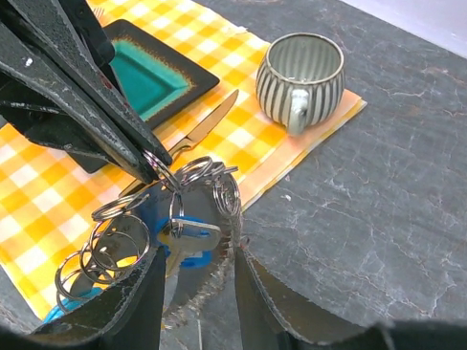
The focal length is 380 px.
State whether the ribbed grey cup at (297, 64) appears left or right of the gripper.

right

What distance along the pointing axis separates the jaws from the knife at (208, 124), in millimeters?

291 millimeters

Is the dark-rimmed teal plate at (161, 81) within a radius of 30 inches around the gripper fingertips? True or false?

true

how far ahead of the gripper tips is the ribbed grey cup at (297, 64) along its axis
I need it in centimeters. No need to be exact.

34 centimeters

